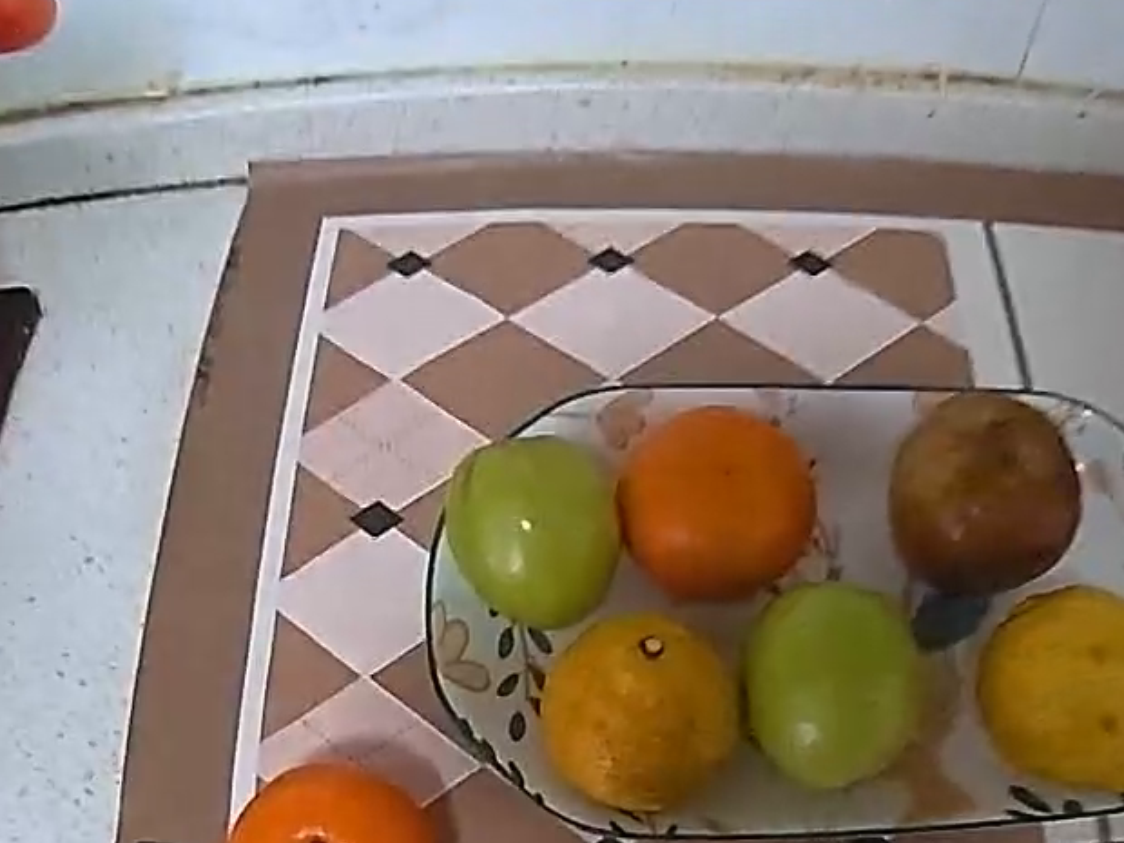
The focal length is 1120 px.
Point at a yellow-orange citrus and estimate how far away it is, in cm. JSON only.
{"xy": [640, 711], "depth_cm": 30.3}
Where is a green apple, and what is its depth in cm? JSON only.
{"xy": [530, 530], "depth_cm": 33.2}
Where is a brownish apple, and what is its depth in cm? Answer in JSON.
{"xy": [987, 495], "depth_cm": 33.4}
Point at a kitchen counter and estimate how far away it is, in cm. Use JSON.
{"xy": [38, 466], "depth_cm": 40.9}
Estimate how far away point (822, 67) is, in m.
0.449
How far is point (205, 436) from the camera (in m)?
0.413
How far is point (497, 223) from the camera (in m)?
0.464
